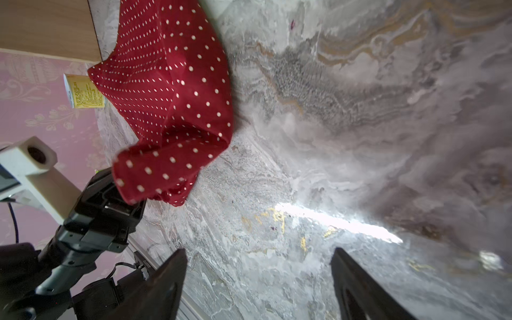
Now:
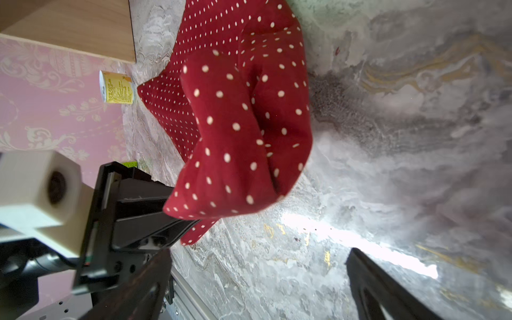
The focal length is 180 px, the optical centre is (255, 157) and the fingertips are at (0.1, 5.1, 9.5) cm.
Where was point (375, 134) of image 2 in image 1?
[336, 109]
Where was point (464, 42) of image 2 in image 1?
[413, 0]
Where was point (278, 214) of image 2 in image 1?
[254, 204]
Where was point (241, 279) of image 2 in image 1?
[227, 275]
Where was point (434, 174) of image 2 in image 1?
[395, 144]
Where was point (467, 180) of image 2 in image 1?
[426, 147]
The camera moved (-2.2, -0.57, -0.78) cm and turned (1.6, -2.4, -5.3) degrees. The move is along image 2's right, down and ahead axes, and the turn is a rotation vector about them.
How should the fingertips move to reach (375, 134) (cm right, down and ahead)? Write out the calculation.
Match in image 1: (336, 109)
Lens distortion: small
Corrected for the turn = (336, 109) rotated by (-1.6, 2.4, 5.3) degrees = (349, 122)
Disparity in x = 349 − 375 = -26 px
Pixels from centre = 349 − 255 = 94 px
Depth = (focal length × move right − pixels from centre × move ahead) / disparity = (180 × (-2.2) − 94 × (-0.78)) / (-26) = (-396 − (-73.32)) / (-26) = -322.68 / (-26) = 12.4 cm
Right of the camera = (x − centre x) × depth / focal length = (375 − 255) × 12.4 / 180 = 8.3 cm
Down from the camera = (y − centre y) × depth / focal length = (134 − 157) × 12.4 / 180 = -1.6 cm
From the fingertips = (right, down, depth) − fingertips = (8.3, -1.6, 12.4) − (0.1, 5.1, 9.5) = (8.2, -6.7, 2.9) cm
Would closing now pinch that exact spot? no
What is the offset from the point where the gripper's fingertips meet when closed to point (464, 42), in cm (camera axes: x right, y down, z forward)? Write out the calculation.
Match in image 1: (413, 0)
Lens distortion: small
Corrected for the turn = (413, 0) rotated by (-1.6, 2.4, 5.3) degrees = (437, 18)
Disparity in x = 437 − 464 = -27 px
Pixels from centre = 437 − 255 = 182 px
Depth = (focal length × move right − pixels from centre × move ahead) / disparity = (180 × (-2.2) − 182 × (-0.78)) / (-27) = (-396 − (-141.96)) / (-27) = -254.04 / (-27) = 9.4 cm
Right of the camera ≈ 11.0 cm
Down from the camera ≈ -5.6 cm
From the fingertips = (right, down, depth) − fingertips = (11.0, -5.6, 9.4) − (0.1, 5.1, 9.5) = (10.9, -10.7, -0.1) cm
Would closing now pinch that exact spot? no
